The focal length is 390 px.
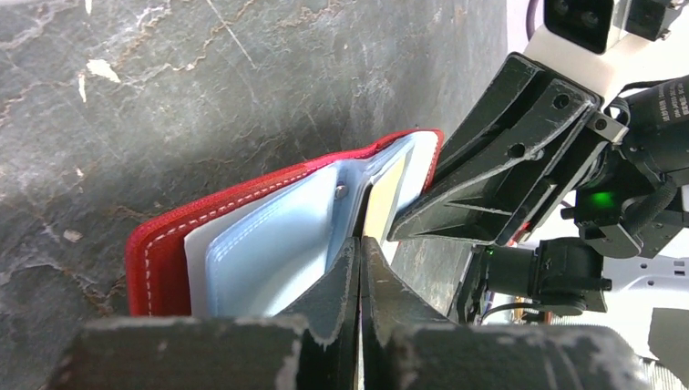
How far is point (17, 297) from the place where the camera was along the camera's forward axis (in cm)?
9.2

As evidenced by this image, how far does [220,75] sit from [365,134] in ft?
0.342

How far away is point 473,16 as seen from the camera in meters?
0.402

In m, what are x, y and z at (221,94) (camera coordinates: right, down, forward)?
(-0.042, -0.034, 0.136)

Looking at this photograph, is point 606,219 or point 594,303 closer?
point 606,219

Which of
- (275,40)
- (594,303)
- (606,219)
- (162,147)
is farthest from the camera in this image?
(594,303)

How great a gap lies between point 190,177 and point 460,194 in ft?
0.464

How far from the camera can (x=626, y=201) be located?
27.8cm

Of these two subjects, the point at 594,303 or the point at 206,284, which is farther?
the point at 594,303

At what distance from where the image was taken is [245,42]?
5.62 inches

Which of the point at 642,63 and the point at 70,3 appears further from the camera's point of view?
the point at 642,63

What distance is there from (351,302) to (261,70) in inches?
3.98

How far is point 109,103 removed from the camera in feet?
0.346

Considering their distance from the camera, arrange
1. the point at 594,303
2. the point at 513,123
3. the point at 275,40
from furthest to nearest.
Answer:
the point at 594,303
the point at 513,123
the point at 275,40

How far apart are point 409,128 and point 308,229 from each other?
0.546 ft

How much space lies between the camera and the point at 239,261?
4.30 inches

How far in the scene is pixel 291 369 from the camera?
0.032m

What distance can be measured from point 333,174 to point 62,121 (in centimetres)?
7.9

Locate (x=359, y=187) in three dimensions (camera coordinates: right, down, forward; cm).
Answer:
(0.6, -0.3, 14.7)

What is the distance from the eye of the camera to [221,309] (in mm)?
107

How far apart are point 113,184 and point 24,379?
0.161 feet

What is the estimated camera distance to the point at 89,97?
0.331 feet

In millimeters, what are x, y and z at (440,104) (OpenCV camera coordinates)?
(83, -78, 335)
